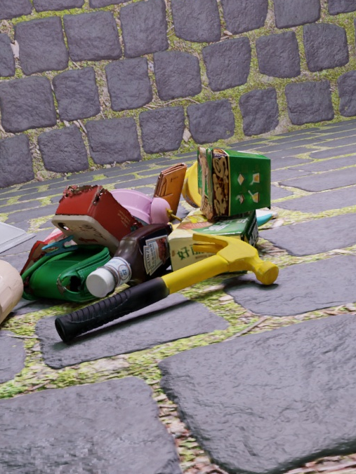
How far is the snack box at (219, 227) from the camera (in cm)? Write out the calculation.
Opposite edges: (168, 245), (256, 219)
Physical size ≈ 14.9 cm
Apparent size = √((256 − 168)² + (245 − 219)²) = 92 px
Focal length ≈ 640 px
Depth = focal length × physical size / apparent size = 640 × 14.9 / 92 = 103.7 cm
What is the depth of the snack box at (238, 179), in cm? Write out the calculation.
Opposite edges: (198, 184), (271, 184)
Physical size ≈ 11.9 cm
Apparent size = 271 − 198 = 73 px
Depth = focal length × physical size / apparent size = 640 × 11.9 / 73 = 104.3 cm
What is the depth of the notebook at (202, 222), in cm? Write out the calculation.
Opposite edges: (182, 219), (276, 217)
Physical size ≈ 18.9 cm
Apparent size = √((276 − 182)² + (219 − 217)²) = 94 px
Depth = focal length × physical size / apparent size = 640 × 18.9 / 94 = 128.7 cm
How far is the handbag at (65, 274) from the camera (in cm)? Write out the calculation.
Opposite edges: (23, 296), (107, 248)
Physical size ≈ 14.5 cm
Apparent size = √((107 − 23)² + (296 − 248)²) = 97 px
Depth = focal length × physical size / apparent size = 640 × 14.5 / 97 = 95.7 cm
